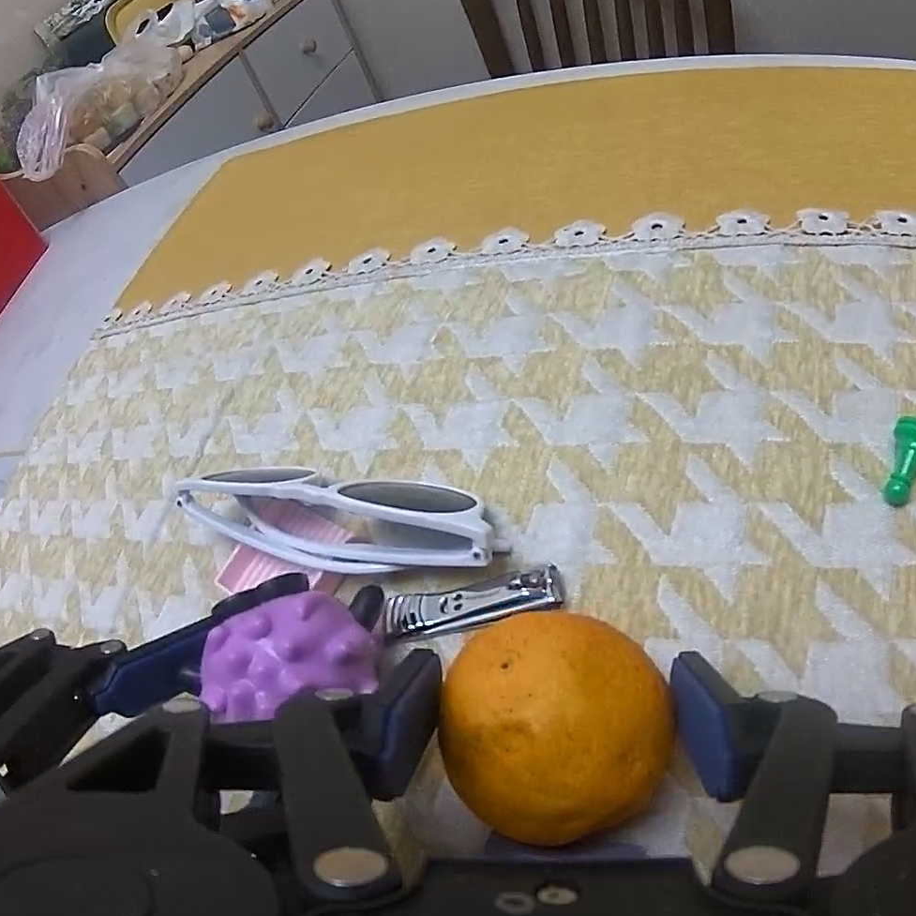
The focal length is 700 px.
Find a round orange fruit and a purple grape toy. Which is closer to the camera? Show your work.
Round orange fruit: pixel (555, 715), depth ≈ 11.9 cm
Purple grape toy: pixel (290, 643), depth ≈ 16.4 cm
Comparison: 11.9 < 16.4
Closer: round orange fruit
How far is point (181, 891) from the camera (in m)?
0.05
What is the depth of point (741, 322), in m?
0.24
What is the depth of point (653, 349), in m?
0.25
